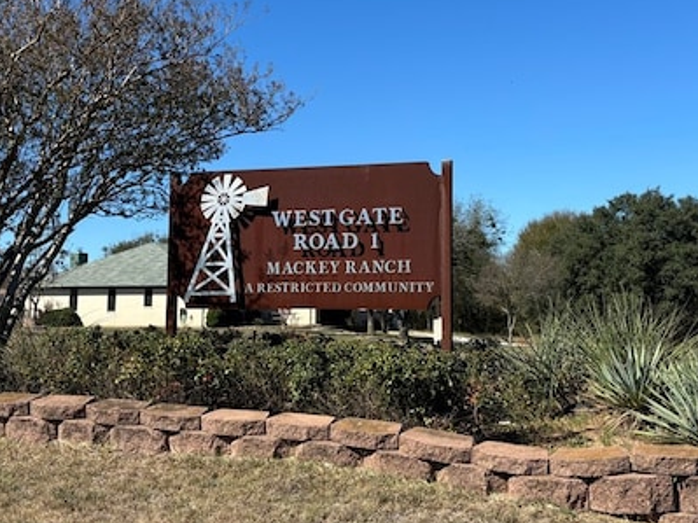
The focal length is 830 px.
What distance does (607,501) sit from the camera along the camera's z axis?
5.25 meters

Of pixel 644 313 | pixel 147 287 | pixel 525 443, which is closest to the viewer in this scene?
pixel 525 443

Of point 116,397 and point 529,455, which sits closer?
point 529,455

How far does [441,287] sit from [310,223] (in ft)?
5.11

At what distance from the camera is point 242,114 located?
34.4 feet

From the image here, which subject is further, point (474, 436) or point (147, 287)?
point (147, 287)

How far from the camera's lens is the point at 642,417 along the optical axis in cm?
603

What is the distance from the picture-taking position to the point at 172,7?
9.74 m

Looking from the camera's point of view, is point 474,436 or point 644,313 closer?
point 474,436

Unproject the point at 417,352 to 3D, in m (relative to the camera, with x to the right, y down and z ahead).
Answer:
(0.56, 0.75, 6.86)

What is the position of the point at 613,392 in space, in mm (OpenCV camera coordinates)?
(2185, 1080, 6882)

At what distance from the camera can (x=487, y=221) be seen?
45191mm

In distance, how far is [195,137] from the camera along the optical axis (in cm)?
1028

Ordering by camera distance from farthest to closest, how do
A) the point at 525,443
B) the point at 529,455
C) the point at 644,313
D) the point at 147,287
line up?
the point at 147,287 → the point at 644,313 → the point at 525,443 → the point at 529,455

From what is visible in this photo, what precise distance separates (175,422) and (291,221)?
9.36ft

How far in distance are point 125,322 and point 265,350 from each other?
38.6 metres

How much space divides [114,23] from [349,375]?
16.6 feet

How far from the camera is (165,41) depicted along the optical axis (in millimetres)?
9669

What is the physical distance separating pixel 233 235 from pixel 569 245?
33.1m

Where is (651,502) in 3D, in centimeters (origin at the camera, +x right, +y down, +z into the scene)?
(187, 149, 519)

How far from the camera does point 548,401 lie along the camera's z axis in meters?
7.38

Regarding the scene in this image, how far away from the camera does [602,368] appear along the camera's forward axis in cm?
693

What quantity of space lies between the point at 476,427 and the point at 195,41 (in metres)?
5.95
